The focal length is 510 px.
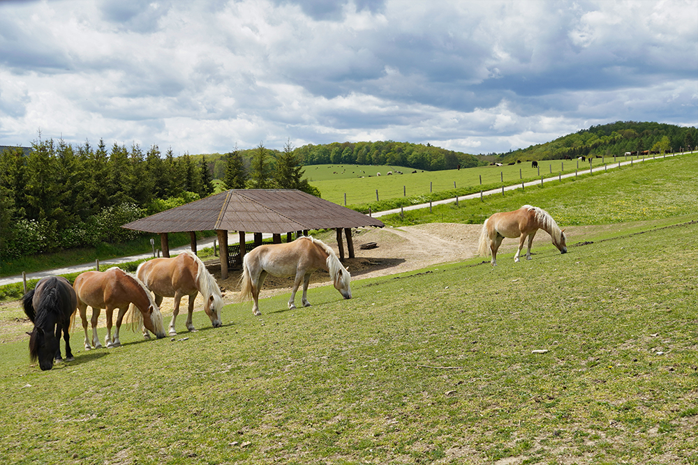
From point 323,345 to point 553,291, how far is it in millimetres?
4995

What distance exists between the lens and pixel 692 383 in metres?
5.21

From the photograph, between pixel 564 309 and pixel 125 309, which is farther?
pixel 125 309

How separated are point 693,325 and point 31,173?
42.7 meters

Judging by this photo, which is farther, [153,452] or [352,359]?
[352,359]

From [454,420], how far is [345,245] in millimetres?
32450

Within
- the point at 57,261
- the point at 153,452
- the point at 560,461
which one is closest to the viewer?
the point at 560,461

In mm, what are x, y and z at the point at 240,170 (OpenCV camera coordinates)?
(-13360, -7647, 62500)

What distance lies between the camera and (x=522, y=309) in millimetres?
9391

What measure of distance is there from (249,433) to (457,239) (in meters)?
32.9

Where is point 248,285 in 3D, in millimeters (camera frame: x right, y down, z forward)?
(-2888, 1519, 14539)

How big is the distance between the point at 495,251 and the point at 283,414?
1405cm

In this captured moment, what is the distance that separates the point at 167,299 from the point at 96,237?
65.8 ft

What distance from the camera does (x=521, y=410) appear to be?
5316 mm

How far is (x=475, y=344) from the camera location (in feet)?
25.2

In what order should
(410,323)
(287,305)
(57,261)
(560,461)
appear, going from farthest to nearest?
(57,261)
(287,305)
(410,323)
(560,461)

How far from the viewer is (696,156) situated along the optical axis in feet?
240

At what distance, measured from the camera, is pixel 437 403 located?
5770mm

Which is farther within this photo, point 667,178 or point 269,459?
point 667,178

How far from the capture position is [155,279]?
13.4 m

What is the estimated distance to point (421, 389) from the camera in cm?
623

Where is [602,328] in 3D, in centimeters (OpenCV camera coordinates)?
(369, 141, 741)

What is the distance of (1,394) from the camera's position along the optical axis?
338 inches
